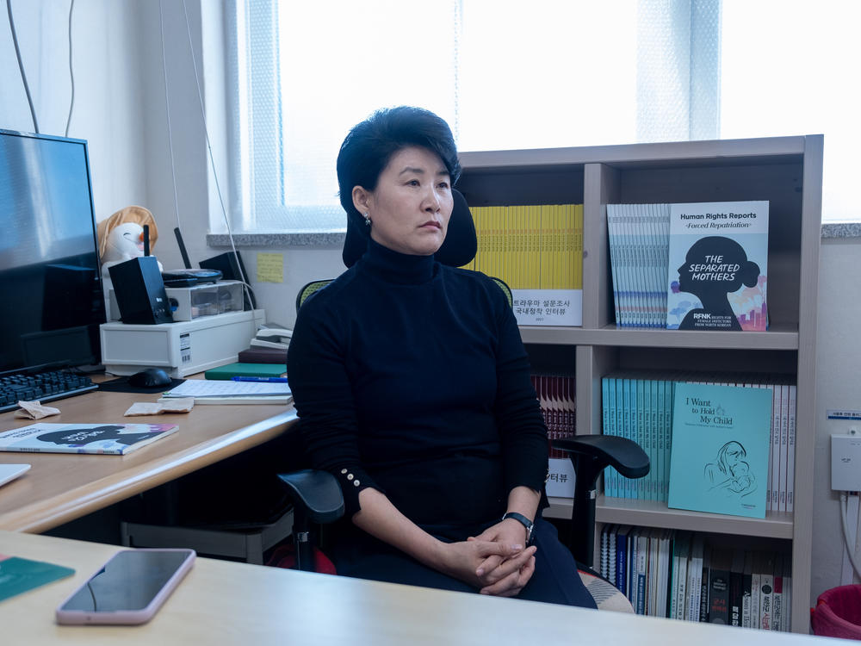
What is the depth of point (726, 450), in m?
1.702
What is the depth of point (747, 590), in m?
1.770
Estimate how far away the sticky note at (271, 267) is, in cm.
243.4
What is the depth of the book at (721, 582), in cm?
178.8
